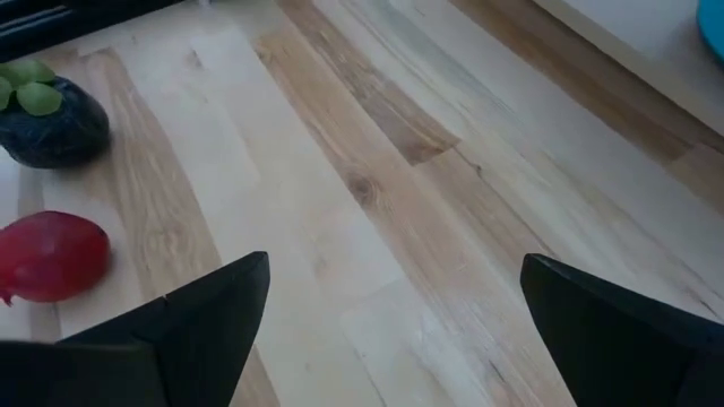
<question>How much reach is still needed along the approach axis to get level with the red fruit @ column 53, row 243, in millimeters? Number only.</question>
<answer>71</answer>
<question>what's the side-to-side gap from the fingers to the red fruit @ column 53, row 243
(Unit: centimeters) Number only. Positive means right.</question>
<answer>-16.9</answer>
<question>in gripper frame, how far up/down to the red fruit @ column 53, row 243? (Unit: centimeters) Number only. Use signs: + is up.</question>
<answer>-2.8</answer>
